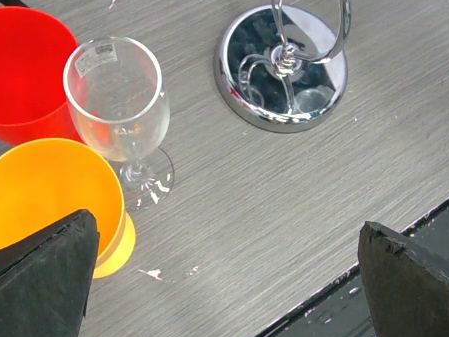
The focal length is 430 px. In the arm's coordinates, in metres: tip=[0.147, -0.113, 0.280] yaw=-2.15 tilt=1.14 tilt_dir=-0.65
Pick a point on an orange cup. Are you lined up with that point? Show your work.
Orange cup: pixel (51, 177)
Going straight down, the gripper lands at: (187, 265)
Offset right in the image ≈ -0.098 m
Offset up in the image ≈ 0.049 m
Image right, in the arm's axes = (cos(yaw), sin(yaw)) = (cos(-2.15), sin(-2.15)) = (-0.547, -0.837)
Image up, in the arm's axes = (-sin(yaw), cos(yaw)) = (0.837, -0.547)
Move = offset right × image right + offset up × image up = -0.098 × (-0.547, -0.837) + 0.049 × (0.837, -0.547) = (0.095, 0.055) m
Target = tip + move = (0.147, -0.113) + (0.095, 0.055) = (0.242, -0.058) m
Length of the move = √(0.095² + 0.055²) = 0.110 m
Lined up (within 0.02 m)? 0.110 ≥ 0.02, so no
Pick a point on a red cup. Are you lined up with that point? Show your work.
Red cup: pixel (3, 51)
Going straight down, the gripper lands at: (187, 265)
Offset right in the image ≈ -0.138 m
Offset up in the image ≈ 0.137 m
Image right, in the arm's axes = (cos(yaw), sin(yaw)) = (cos(-2.15), sin(-2.15)) = (-0.547, -0.837)
Image up, in the arm's axes = (-sin(yaw), cos(yaw)) = (0.837, -0.547)
Move = offset right × image right + offset up × image up = -0.138 × (-0.547, -0.837) + 0.137 × (0.837, -0.547) = (0.190, 0.041) m
Target = tip + move = (0.147, -0.113) + (0.190, 0.041) = (0.337, -0.072) m
Length of the move = √(0.190² + 0.041²) = 0.194 m
Lined up (within 0.02 m)? 0.194 ≥ 0.02, so no
